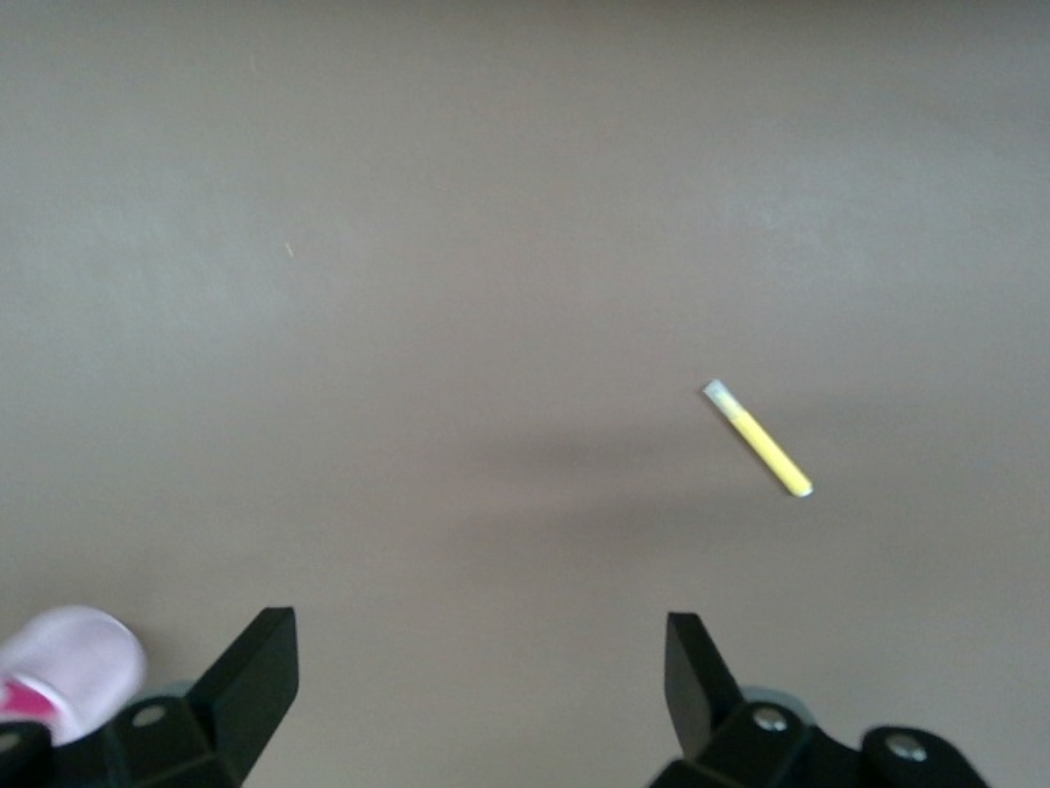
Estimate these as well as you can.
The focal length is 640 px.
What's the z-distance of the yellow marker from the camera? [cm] around 54.5 centimeters
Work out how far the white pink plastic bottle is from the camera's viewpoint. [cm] around 42.0 centimeters
